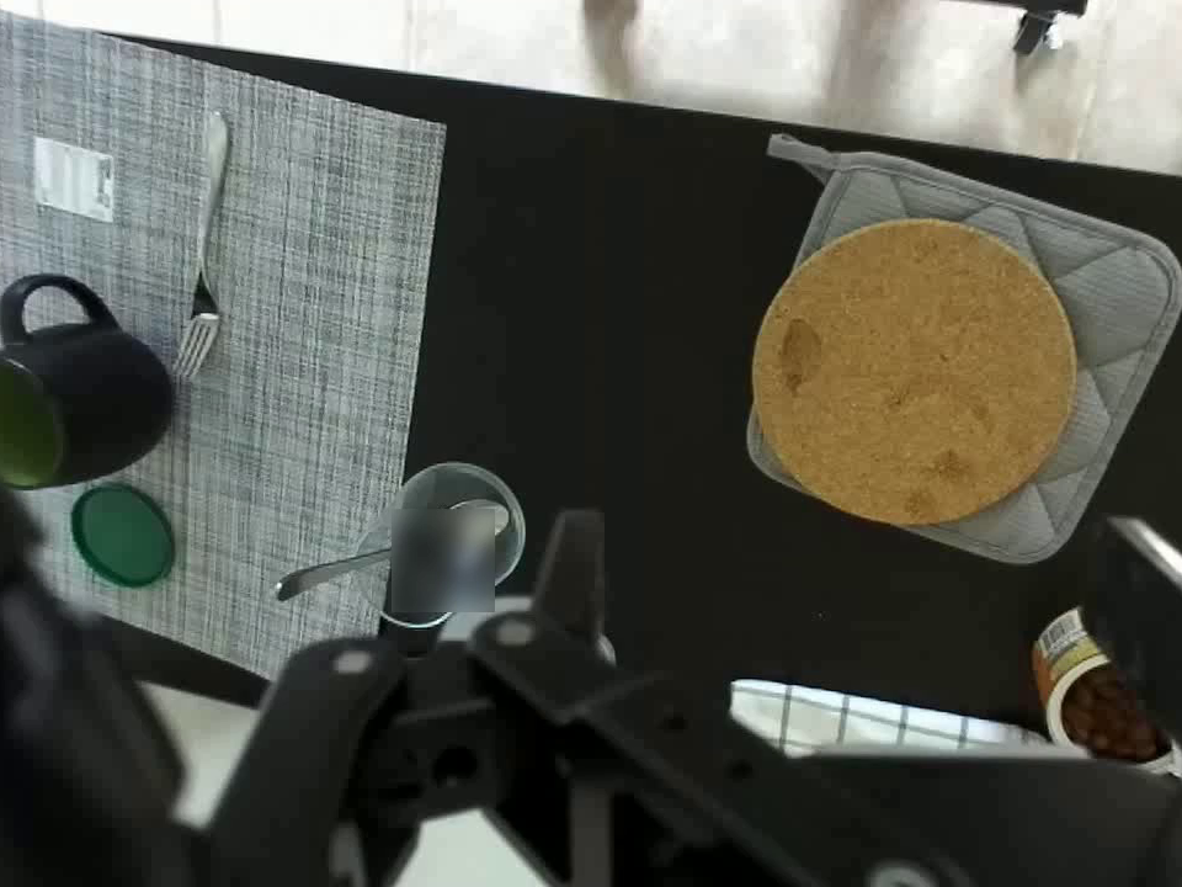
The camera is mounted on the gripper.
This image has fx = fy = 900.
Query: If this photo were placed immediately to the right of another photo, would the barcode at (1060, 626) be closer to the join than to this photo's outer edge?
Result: No
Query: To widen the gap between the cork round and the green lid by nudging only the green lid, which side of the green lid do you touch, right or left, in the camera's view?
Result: Right
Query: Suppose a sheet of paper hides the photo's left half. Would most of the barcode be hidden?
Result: No
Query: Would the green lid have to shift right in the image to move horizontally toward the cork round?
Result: Yes
